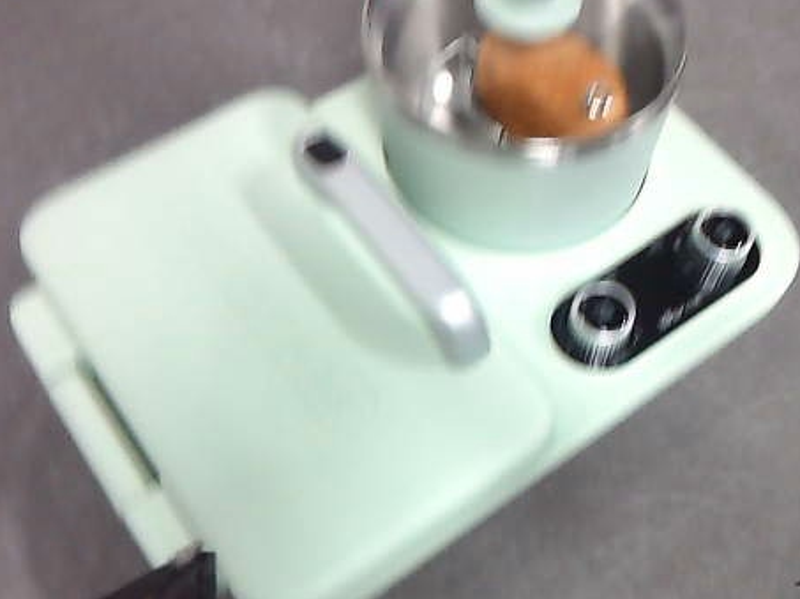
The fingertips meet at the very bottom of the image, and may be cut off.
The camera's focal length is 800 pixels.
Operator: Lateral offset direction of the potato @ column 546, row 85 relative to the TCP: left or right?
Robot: right
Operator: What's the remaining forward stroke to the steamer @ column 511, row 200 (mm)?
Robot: 291 mm
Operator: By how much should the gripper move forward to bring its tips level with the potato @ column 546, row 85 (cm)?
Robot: 30.3 cm
